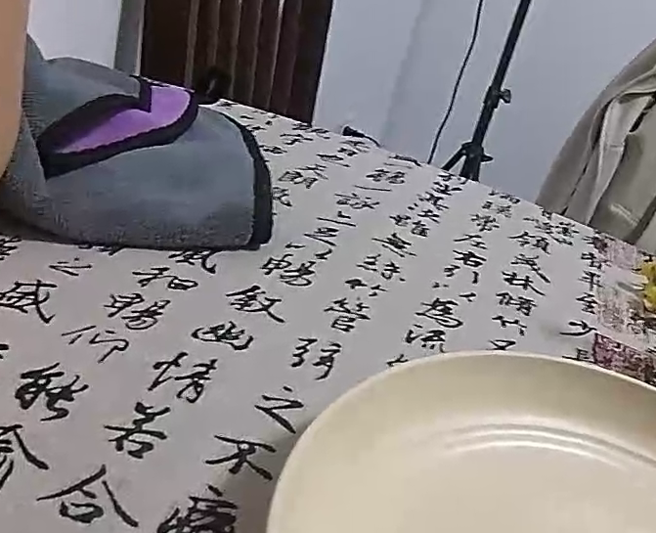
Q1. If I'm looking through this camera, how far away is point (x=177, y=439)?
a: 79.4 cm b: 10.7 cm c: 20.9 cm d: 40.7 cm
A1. c: 20.9 cm

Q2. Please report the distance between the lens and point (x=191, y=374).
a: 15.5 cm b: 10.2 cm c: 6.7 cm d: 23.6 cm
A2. d: 23.6 cm

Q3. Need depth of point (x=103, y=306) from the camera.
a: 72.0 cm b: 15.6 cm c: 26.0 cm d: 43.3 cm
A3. c: 26.0 cm

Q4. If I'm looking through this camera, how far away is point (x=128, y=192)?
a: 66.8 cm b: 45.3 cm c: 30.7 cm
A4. c: 30.7 cm

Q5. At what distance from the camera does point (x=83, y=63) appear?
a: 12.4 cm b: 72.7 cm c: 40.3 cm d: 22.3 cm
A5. c: 40.3 cm

